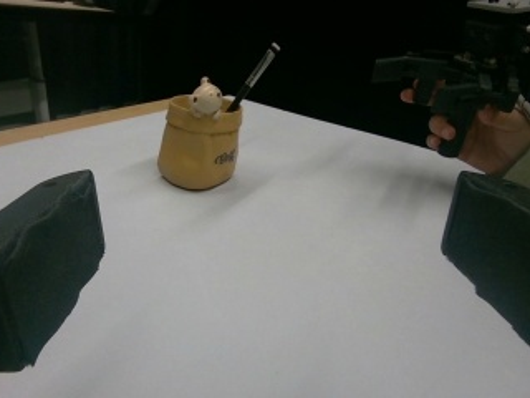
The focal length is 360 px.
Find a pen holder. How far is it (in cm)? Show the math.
Position in the image: (196, 161)
Endpoints: (163, 139), (237, 148)
Size in pixels = √((237 − 163)² + (148 − 139)²) = 75 px
Real size ≈ 7.4 cm
Depth = focal length × real size ÷ size in pixels = 360 × 7.4 ÷ 75 = 35.5 cm
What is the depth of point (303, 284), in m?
0.26
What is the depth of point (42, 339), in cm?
6.3
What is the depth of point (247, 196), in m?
0.37
